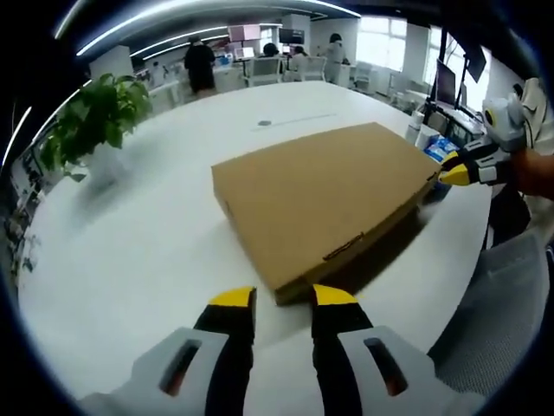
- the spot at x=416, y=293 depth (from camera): 17.0 cm.
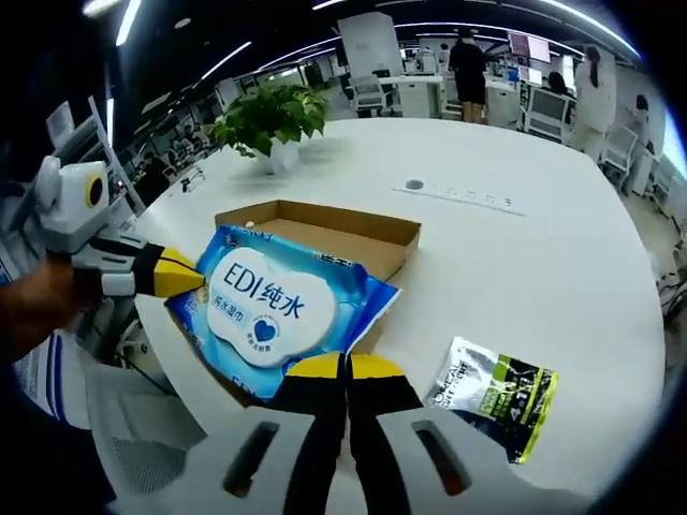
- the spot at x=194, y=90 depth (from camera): 407.0 cm.
